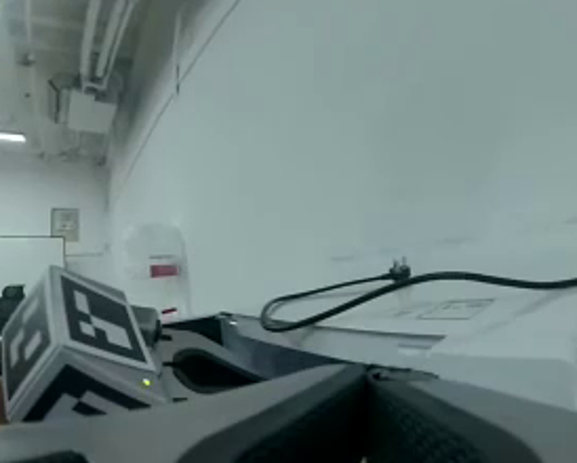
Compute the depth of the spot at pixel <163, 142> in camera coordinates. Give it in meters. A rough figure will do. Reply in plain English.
Looking through the camera, the spot at pixel <163, 142> is about 2.21 m away.

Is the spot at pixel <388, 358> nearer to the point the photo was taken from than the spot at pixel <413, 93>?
Yep

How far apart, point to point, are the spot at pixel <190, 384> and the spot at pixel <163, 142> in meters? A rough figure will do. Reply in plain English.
Between the spot at pixel <190, 384> and the spot at pixel <163, 142>, the distance is 2.24 m.

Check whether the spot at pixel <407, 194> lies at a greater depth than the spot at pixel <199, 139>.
Nope

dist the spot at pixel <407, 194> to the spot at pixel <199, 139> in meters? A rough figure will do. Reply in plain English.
Going straight from the spot at pixel <407, 194> to the spot at pixel <199, 139> covers 1.27 m.

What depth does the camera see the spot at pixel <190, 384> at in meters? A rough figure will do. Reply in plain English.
From where the picture was taken, the spot at pixel <190, 384> is about 0.26 m away.

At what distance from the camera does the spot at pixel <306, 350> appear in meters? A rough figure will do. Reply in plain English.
The depth of the spot at pixel <306, 350> is 0.32 m.

